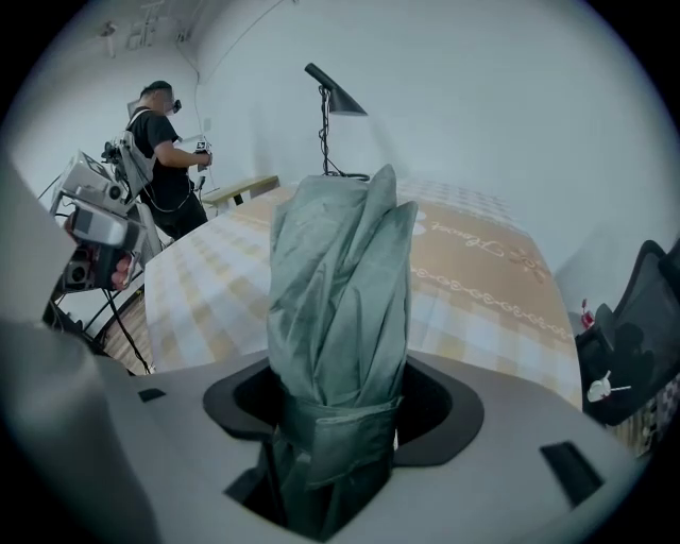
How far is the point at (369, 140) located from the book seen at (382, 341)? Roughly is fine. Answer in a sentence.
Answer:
The camera can't see the book from here.
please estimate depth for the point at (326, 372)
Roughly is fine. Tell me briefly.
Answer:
Maybe 3 inches.
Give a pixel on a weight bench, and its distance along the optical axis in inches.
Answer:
I don't see any weight bench in this image.
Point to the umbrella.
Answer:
(341, 286)
